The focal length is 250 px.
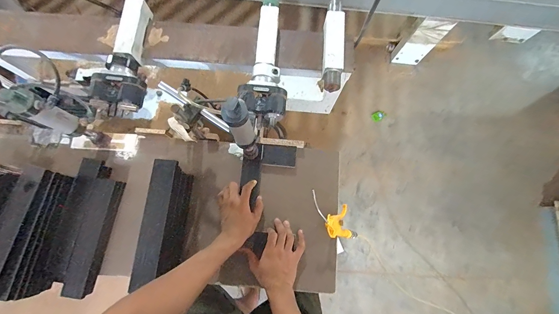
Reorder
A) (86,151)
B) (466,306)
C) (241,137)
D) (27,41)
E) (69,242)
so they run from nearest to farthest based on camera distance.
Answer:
(241,137) → (69,242) → (86,151) → (27,41) → (466,306)

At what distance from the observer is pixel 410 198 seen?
5.051ft

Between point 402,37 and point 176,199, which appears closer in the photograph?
point 176,199

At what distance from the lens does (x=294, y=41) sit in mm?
826

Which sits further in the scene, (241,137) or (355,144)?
(355,144)

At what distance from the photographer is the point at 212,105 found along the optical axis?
0.640 m

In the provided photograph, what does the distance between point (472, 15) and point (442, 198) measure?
1.009 meters

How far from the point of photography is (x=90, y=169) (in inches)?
26.39

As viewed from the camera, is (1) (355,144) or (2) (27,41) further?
(1) (355,144)

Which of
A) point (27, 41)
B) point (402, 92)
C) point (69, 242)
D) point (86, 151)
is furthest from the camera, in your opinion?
point (402, 92)

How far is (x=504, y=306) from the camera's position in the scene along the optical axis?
138.0 cm

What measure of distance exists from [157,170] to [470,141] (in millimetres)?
2012

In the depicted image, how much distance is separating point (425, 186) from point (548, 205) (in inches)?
24.93

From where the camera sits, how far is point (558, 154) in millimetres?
1523

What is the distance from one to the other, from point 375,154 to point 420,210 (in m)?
0.428

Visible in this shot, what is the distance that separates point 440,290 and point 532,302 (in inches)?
20.56

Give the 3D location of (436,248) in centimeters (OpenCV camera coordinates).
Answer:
(92.0, 53.4, 148.5)

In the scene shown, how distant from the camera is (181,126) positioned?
0.605 meters

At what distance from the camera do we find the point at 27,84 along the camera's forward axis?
627mm

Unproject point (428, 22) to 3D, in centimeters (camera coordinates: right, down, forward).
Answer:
(80.6, -72.8, 137.4)

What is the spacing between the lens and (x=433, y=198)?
1.534 m

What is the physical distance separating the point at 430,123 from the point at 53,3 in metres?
2.984

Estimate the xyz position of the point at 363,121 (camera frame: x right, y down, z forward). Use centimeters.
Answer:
(55.2, -23.0, 165.8)
